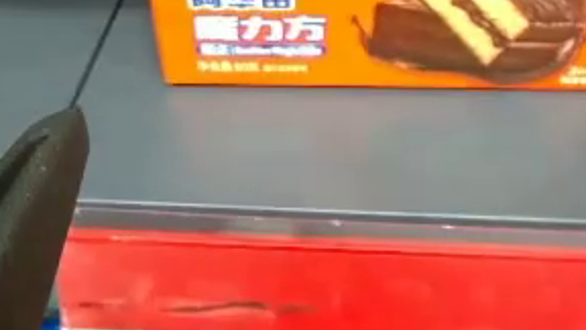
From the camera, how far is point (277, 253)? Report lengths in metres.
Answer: 0.22 metres.
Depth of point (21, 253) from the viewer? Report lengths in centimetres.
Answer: 10 centimetres.
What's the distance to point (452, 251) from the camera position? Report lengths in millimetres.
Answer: 220 millimetres.
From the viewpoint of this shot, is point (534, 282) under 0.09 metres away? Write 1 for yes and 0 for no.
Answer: 0
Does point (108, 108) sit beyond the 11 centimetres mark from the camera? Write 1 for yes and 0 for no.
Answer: 1
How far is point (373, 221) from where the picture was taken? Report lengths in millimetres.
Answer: 227 millimetres.
